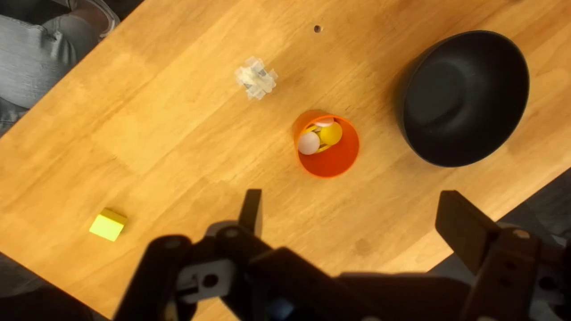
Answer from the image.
Going by depth from the camera, is the spot at <343, 263> the nearer one relative to the yellow block at pixel <108, 224>? (yes/no)
no

Depth to the orange cup at pixel <332, 161>, please. [metres]
0.412 meters

What's the depth to the black bowl at pixel <466, 98> (metres)?
0.463 meters

I'd like the distance from the camera to the spot at <389, 59>. [metres]
0.436 meters

Is the camera more than 0.74 meters away from the spot at <315, 128>? (yes/no)
no

